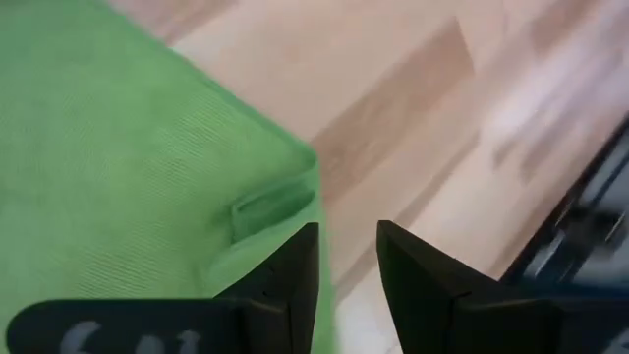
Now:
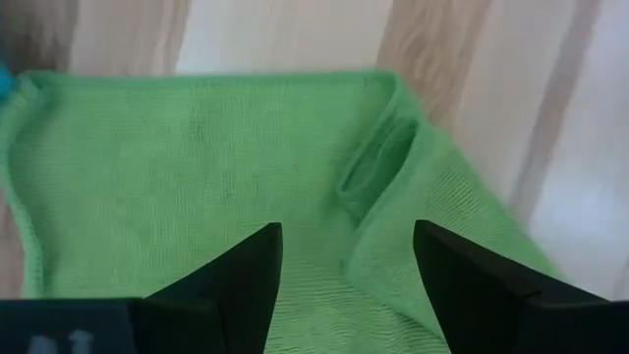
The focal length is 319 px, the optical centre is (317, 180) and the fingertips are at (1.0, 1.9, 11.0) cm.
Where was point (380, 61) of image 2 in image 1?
[312, 144]
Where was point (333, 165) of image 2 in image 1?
[239, 193]
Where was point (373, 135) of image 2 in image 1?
[280, 186]
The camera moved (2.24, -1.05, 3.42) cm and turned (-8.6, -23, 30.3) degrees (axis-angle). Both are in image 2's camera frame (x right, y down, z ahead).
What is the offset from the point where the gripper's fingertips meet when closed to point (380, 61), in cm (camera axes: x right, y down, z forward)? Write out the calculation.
Match in image 1: (312, 144)
Lens distortion: small, but the parallax is too slight for a reliable depth
Depth by eye ≈ 15.1 cm
Right of the camera = (x − centre x) × depth / focal length = (380 − 317) × 15.1 / 319 = 3.0 cm
Down from the camera = (y − centre y) × depth / focal length = (61 − 180) × 15.1 / 319 = -5.6 cm
From the fingertips = (right, down, depth) − fingertips = (3.0, -5.6, 15.1) − (1.0, 1.9, 11.0) = (2.0, -7.5, 4.1) cm
Between the fingers? no
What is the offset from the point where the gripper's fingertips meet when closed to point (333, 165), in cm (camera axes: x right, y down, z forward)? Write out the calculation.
Match in image 1: (239, 193)
Lens distortion: small
Corrected for the turn = (239, 193) rotated by (8.6, 23, -30.3) degrees = (368, 151)
Shift in x = 368 − 333 = 35 px
Pixels from centre = 368 − 317 = 51 px
Depth = (focal length × move right − pixels from centre × move ahead) / shift = (319 × 2.24 − 51 × 3.42) / 35 = (714.56 − 174.42) / 35 = 540.14 / 35 = 15.4 cm
Right of the camera = (x − centre x) × depth / focal length = (333 − 317) × 15.4 / 319 = 0.8 cm
Down from the camera = (y − centre y) × depth / focal length = (165 − 180) × 15.4 / 319 = -0.7 cm
From the fingertips = (right, down, depth) − fingertips = (0.8, -0.7, 15.4) − (1.0, 1.9, 11.0) = (-0.2, -2.6, 4.4) cm
Between the fingers? no
